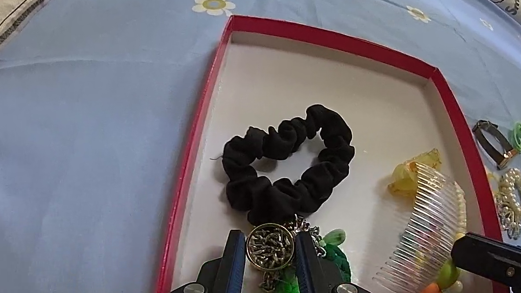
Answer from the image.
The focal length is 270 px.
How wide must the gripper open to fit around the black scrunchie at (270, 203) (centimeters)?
about 5 cm

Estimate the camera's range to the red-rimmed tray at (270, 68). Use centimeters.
about 21 cm

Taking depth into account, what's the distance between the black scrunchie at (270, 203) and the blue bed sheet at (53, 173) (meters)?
about 0.14 m

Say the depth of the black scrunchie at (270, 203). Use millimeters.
about 134 mm

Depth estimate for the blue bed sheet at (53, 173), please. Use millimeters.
about 136 mm

